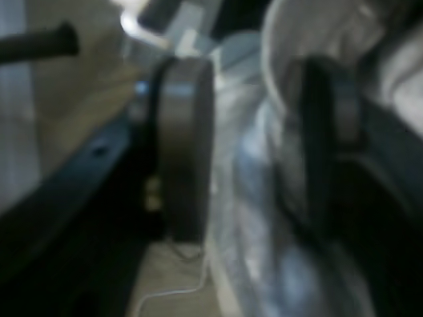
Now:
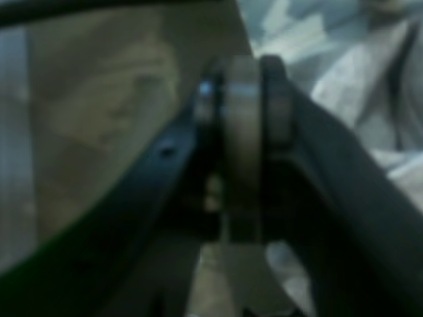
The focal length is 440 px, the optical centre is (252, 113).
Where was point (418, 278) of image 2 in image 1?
on the gripper
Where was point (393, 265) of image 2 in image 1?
on the gripper
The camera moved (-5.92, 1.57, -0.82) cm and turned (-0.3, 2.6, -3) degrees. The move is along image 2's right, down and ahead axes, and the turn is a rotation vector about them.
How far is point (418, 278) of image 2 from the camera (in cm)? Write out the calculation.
Match in image 1: it moves with the camera, so can't triangulate
Depth by eye ≈ 5.6 cm
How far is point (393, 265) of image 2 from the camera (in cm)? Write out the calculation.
Match in image 1: it moves with the camera, so can't triangulate
Depth by eye ≈ 5.8 cm
